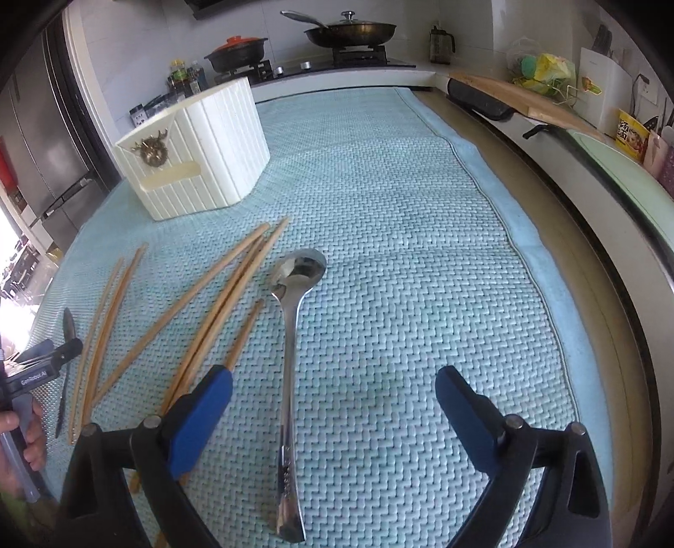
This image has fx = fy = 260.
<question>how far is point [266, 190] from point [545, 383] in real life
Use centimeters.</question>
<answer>About 31.5 cm</answer>
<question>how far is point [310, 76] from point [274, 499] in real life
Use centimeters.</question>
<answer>About 79.8 cm</answer>
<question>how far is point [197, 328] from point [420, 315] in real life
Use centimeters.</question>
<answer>About 16.0 cm</answer>
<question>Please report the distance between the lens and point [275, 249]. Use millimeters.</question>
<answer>About 214 mm</answer>
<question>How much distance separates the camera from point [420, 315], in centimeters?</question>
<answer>About 15.9 cm</answer>
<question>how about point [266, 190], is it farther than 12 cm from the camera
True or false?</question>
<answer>True</answer>
